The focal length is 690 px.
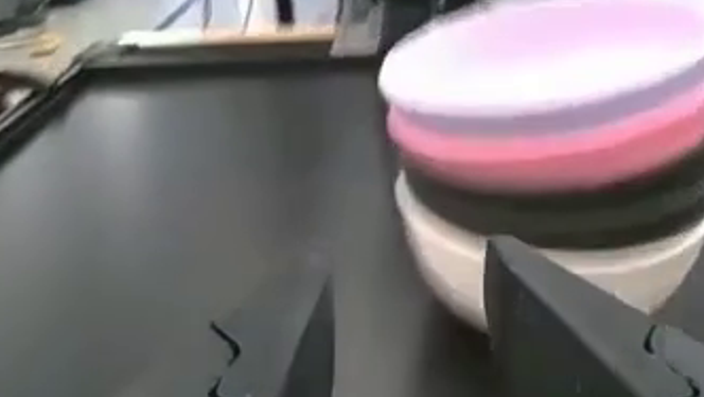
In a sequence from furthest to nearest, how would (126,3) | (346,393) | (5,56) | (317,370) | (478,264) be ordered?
1. (126,3)
2. (5,56)
3. (346,393)
4. (478,264)
5. (317,370)

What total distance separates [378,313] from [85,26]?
13.739 feet

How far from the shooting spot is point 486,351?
35.2 centimetres

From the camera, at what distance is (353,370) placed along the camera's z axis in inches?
13.66

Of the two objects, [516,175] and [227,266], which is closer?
[516,175]

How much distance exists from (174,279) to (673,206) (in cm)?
28.6

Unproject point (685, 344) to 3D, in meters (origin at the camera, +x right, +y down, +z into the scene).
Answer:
(0.034, 0.015, 0.071)

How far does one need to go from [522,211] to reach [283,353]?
0.678 feet

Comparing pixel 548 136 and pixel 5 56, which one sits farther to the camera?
pixel 5 56

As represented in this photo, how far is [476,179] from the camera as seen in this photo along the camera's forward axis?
0.872 feet

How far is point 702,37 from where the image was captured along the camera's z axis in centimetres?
27.8

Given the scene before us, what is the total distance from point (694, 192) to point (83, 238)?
1.247ft

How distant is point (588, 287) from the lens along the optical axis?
0.087 metres

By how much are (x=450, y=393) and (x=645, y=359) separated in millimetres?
274

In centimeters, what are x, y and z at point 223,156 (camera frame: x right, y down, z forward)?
(-10.6, -3.6, 56.7)

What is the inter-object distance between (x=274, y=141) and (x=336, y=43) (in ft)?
0.721

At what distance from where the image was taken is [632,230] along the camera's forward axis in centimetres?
25.5

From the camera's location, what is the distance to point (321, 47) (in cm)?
76.5

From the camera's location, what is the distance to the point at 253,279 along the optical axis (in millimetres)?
418

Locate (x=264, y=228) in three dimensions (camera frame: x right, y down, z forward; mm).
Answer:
(-60, 20, 467)

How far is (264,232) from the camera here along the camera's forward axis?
462 millimetres

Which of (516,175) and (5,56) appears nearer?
(516,175)

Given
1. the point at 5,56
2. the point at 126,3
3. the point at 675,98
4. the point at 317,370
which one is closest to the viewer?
the point at 317,370
